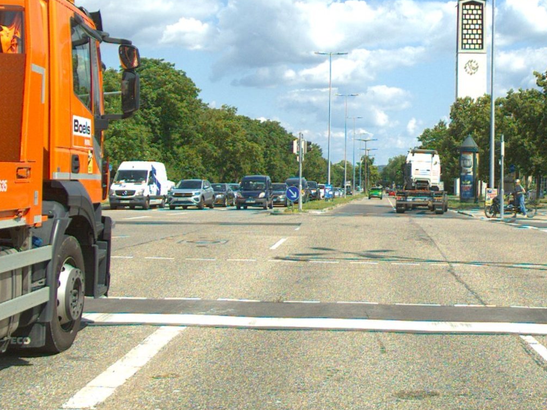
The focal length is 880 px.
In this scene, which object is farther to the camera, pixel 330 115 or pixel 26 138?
pixel 330 115

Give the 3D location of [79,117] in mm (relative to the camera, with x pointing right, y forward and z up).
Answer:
(-1644, 7757, 717)

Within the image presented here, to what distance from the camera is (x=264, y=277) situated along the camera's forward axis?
12.7 metres

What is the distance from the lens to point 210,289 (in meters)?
11.3

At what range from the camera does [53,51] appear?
7310 millimetres

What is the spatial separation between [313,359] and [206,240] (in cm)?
1231

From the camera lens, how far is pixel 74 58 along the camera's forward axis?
767 centimetres

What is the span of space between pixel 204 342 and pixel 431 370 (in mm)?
2087

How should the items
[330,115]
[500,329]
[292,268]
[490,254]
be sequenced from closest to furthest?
[500,329] → [292,268] → [490,254] → [330,115]

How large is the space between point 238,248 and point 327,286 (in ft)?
18.5

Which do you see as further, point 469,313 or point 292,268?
point 292,268

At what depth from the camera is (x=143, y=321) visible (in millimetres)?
8876

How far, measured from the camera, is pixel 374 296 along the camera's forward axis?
35.7ft

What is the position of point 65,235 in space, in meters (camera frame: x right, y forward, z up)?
(-1.61, 7.12, -0.22)

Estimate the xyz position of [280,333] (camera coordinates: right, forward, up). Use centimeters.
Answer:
(7, 833, -115)

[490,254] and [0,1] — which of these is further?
[490,254]

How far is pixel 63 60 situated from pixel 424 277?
7.15 m

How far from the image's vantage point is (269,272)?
13401 millimetres

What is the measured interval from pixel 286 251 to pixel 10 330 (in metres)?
10.7

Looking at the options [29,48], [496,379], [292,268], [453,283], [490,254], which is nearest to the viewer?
[496,379]

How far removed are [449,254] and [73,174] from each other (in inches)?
399

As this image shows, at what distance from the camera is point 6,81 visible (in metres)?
6.68

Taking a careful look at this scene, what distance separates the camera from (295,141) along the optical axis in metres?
40.3
